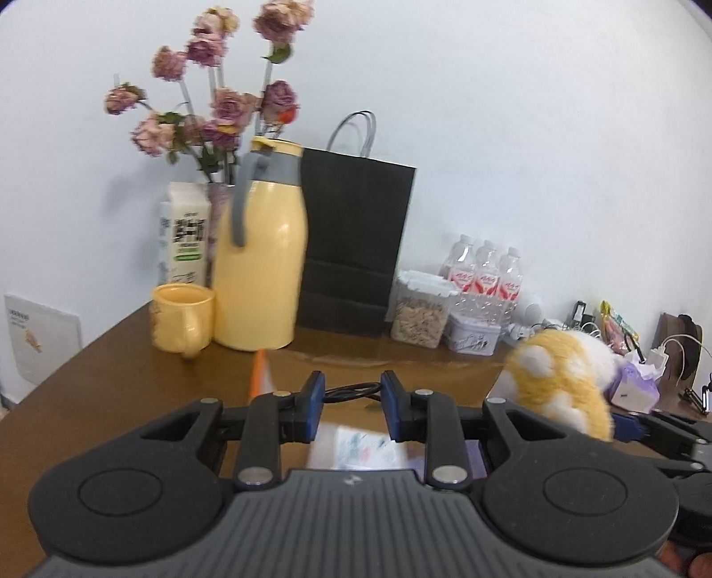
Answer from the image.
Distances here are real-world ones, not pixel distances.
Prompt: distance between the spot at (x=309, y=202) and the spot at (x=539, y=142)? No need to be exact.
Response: About 58 cm.

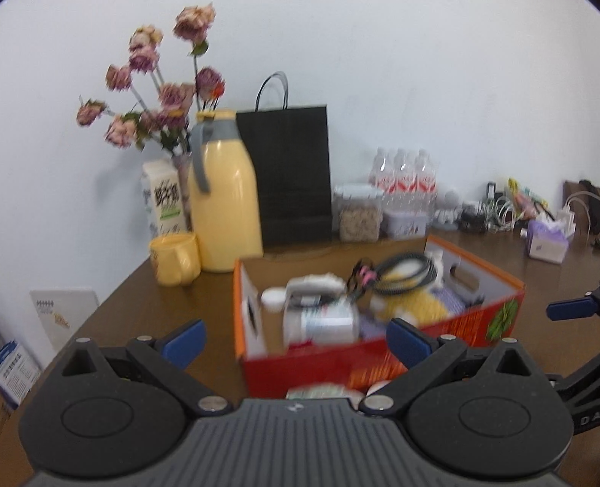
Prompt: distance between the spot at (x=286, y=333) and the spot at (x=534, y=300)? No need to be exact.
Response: About 41 cm.

